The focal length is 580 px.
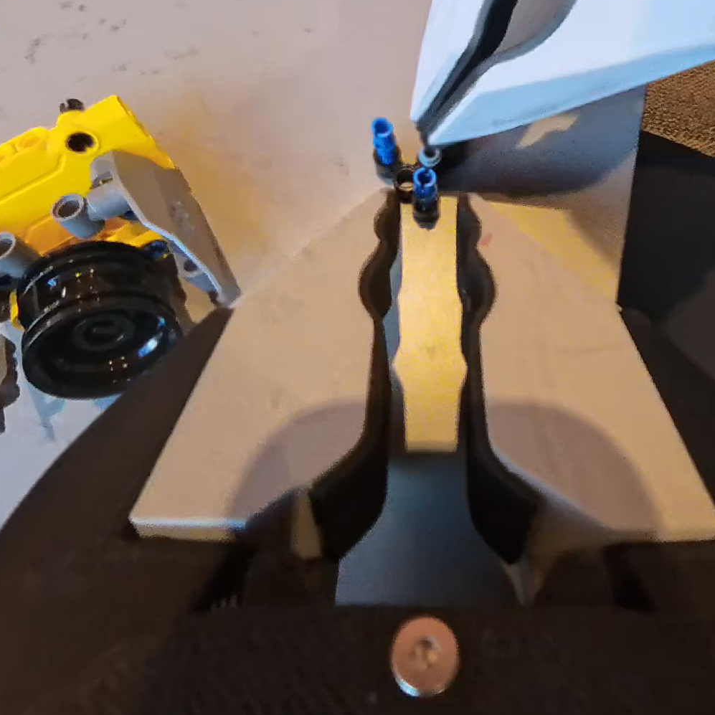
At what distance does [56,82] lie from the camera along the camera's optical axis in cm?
16.5

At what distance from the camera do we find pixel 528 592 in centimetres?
13.6

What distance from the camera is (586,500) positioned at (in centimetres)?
6.8

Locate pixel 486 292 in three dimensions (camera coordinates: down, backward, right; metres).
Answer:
(-0.012, -0.099, 0.023)

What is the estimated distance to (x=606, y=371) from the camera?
0.081 m

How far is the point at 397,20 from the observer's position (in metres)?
0.153

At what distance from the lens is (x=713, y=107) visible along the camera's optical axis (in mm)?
769

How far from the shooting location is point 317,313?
0.313 ft

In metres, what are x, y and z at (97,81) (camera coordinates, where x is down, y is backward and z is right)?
(-0.080, -0.164, -0.073)

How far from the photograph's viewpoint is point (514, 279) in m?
0.098

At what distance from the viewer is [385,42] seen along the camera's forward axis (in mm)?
153

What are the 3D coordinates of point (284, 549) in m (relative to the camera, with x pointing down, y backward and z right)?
(0.020, -0.072, -0.007)

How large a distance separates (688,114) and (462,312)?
2.852 feet
